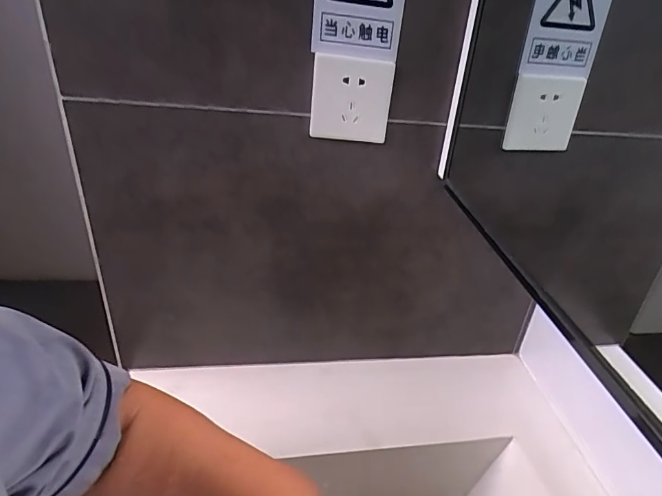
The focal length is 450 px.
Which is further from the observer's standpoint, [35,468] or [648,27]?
[648,27]

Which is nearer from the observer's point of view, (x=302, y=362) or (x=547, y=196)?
(x=547, y=196)

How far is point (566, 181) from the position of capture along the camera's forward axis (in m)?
0.545

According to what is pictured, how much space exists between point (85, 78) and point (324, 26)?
0.240 m

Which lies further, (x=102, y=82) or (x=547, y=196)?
(x=547, y=196)

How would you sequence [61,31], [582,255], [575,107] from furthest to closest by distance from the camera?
[582,255] → [575,107] → [61,31]

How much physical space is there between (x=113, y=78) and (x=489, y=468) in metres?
0.642

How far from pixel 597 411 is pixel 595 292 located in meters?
0.175

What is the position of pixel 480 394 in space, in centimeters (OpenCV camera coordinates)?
(21.4, 21.0, 62.7)

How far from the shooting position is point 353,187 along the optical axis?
0.525m

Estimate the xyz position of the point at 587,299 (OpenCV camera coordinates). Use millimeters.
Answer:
(387, 79, 648)

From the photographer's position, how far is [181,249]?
553 millimetres

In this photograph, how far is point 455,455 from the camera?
0.574 meters

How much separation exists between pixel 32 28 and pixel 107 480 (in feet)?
1.318

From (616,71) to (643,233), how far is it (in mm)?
235

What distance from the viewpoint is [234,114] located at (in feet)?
1.546

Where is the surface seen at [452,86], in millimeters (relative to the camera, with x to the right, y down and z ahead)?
(127, -167, 459)

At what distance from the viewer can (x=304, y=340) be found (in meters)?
0.650

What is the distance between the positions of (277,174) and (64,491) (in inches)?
13.12

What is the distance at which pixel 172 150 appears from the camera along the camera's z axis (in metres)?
0.486

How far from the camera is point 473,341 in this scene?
67.7 centimetres

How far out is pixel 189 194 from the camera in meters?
0.509

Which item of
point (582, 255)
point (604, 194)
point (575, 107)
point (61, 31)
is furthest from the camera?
point (582, 255)
